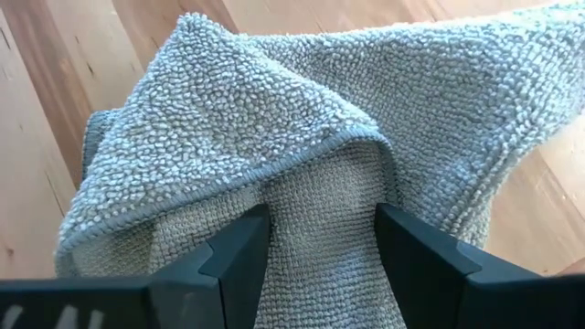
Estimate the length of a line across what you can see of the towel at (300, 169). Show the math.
Real size ≈ 13.1 cm
Edges: (84, 176), (514, 164)
Apparent size = √((514 − 84)² + (176 − 164)²) = 430 px
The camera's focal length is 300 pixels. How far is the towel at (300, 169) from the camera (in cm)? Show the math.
Distance = focal length × real size ÷ apparent size = 300 × 13.1 ÷ 430 = 9.1 cm
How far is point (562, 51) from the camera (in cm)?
9.2
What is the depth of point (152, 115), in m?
0.092
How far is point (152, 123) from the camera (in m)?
0.091
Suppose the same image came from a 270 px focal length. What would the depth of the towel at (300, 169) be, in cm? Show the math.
Distance = focal length × real size ÷ apparent size = 270 × 13.1 ÷ 430 = 8.2 cm
